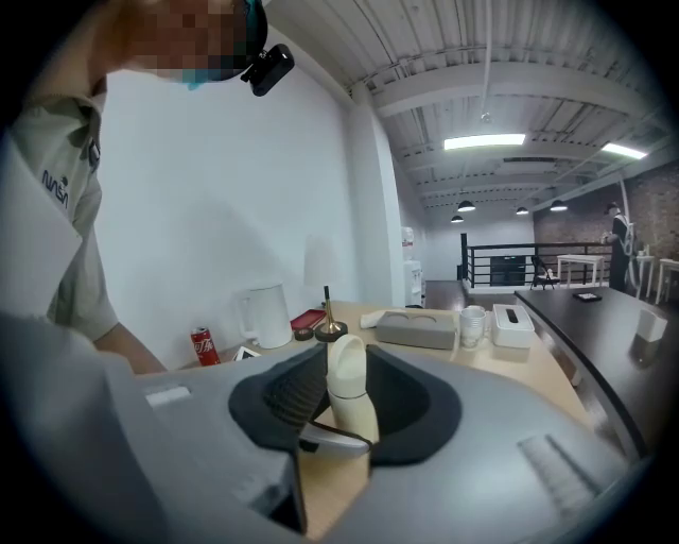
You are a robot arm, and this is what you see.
1. cup visible? Return a boolean.
True
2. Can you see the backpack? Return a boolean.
False
